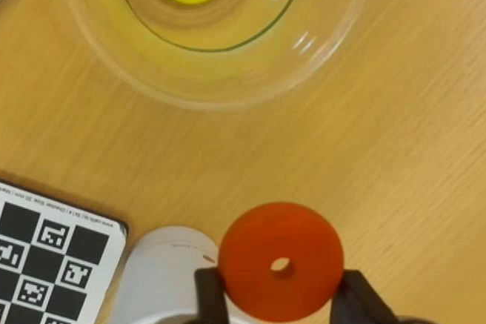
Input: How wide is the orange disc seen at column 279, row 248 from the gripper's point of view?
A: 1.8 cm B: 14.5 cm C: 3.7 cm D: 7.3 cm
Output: C
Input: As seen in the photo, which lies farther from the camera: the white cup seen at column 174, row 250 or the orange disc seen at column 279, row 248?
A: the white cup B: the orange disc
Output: A
